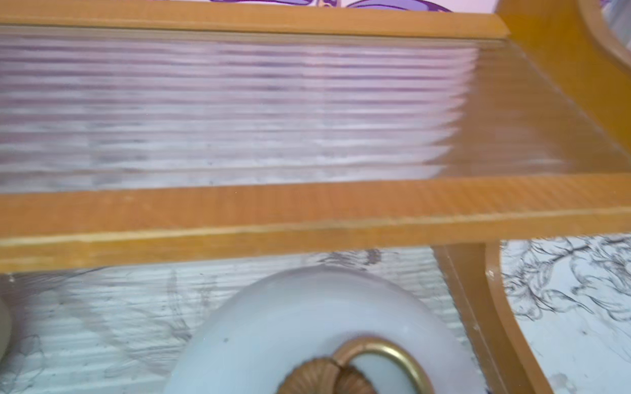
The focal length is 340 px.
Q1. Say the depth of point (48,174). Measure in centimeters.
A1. Estimated at 10.7cm.

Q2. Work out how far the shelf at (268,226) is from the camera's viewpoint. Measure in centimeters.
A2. Estimated at 8.4cm.

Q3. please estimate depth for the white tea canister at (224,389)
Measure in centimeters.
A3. 7.2cm or so.

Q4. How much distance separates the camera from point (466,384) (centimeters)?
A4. I'd say 7.8cm.

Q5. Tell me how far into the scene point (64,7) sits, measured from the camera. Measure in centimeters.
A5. Its depth is about 16.6cm.

